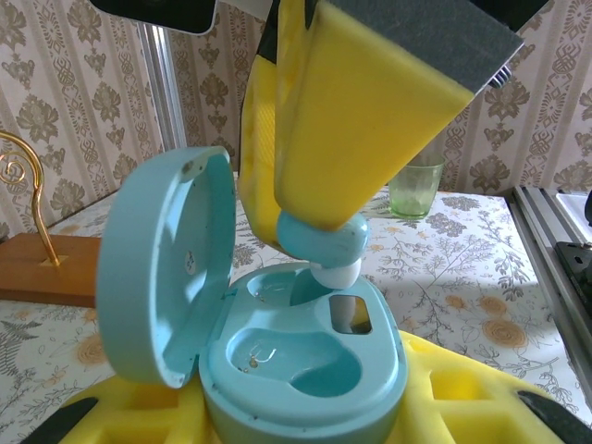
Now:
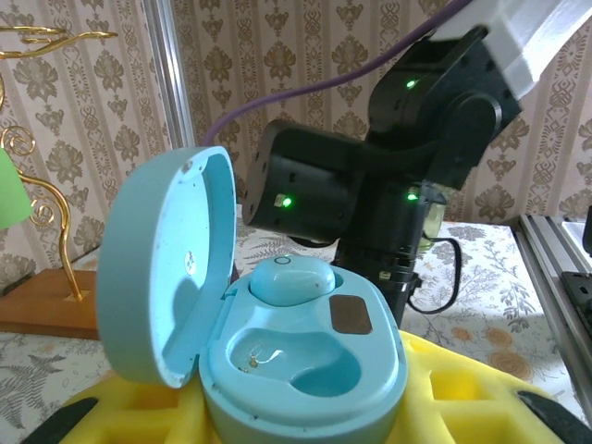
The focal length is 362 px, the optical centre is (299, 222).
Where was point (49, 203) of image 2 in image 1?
[19, 160]
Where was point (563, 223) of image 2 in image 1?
[557, 195]
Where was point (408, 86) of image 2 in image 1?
moved
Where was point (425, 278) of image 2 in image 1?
[418, 247]
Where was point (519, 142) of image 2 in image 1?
[518, 111]
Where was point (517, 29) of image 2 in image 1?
out of view
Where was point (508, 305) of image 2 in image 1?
[502, 274]
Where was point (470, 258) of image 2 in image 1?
[464, 228]
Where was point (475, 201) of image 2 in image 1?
[470, 171]
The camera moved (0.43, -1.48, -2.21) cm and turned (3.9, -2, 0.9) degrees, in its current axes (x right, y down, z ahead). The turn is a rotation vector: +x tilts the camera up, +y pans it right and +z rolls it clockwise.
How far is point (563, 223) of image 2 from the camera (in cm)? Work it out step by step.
Same point in image 1: (557, 195)
Lens distortion: small
With the camera's turn undone = (557, 195) rotated by (-3.9, 2, -0.9) degrees = (575, 215)
Disparity in x = 575 − 563 = 12 px
Pixels from centre = 575 − 299 = 276 px
Depth = (focal length × move right − pixels from centre × move ahead) / disparity = (362 × 0.43 − 276 × (-2.21)) / 12 = (155.66 − (-609.96)) / 12 = 765.62 / 12 = 63.8 cm
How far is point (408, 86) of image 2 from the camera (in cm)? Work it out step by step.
Same point in image 1: it moved, so can't triangulate
Depth ≈ 22.1 cm
